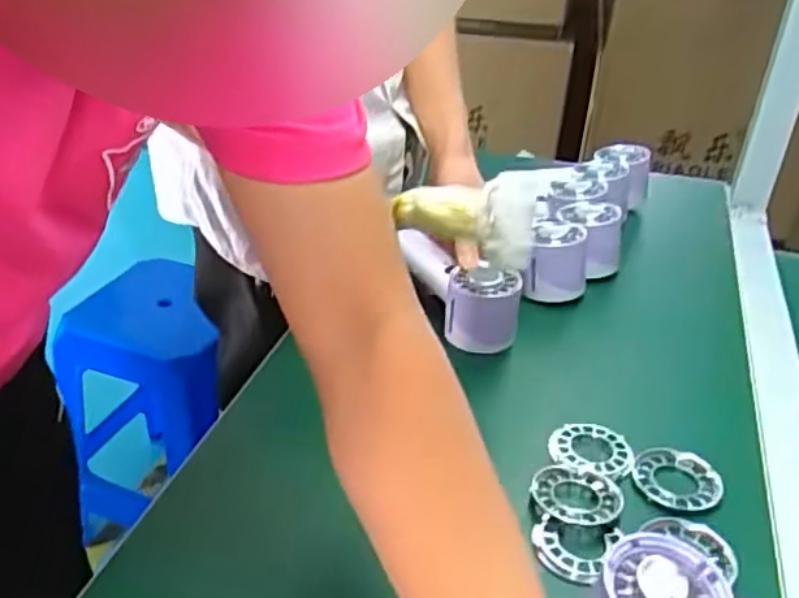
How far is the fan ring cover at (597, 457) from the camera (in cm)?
56.7
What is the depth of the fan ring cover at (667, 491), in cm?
54.4
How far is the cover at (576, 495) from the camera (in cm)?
52.6
